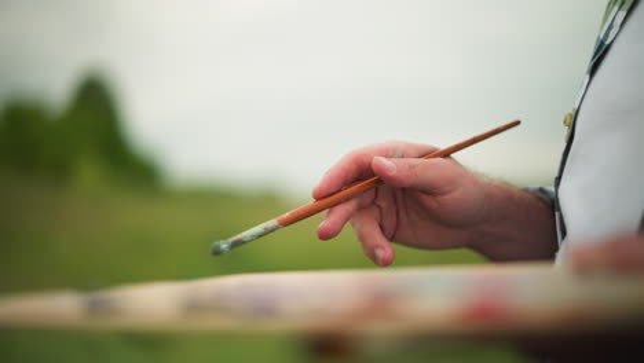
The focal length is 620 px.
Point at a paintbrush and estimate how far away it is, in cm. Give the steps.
Pixel: (336, 197)
Opposite edges: (212, 252), (518, 120)
Span in the image = sqrt((518 - 212)**2 + (252 - 120)**2) = 333 px
True span ~ 27.0 cm
Distance from the camera = focal length * true span / span in the image = 620 * 27.0 / 333 = 50.3 cm
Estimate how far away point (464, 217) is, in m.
0.566
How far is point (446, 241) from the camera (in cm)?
59.5
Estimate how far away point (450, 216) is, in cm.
56.4
